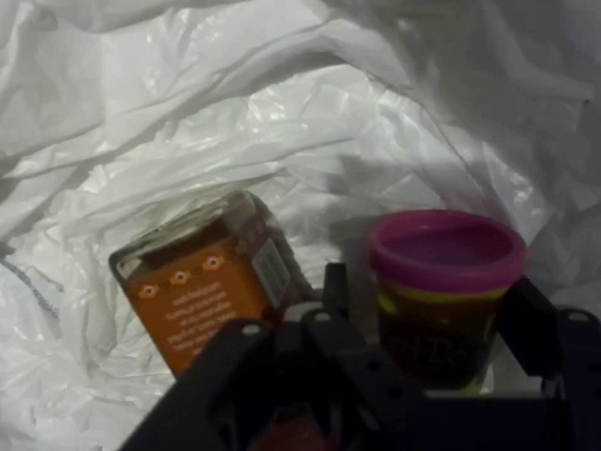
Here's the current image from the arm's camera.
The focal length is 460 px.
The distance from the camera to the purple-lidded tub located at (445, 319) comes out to 13.5 cm.
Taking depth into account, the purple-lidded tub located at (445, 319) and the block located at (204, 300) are 7.4 cm apart.
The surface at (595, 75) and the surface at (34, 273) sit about 21.3 cm from each other.
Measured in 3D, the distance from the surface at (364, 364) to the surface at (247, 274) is 5.9 cm.
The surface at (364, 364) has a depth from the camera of 9.5 cm.
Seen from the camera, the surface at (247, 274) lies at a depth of 14.4 cm.
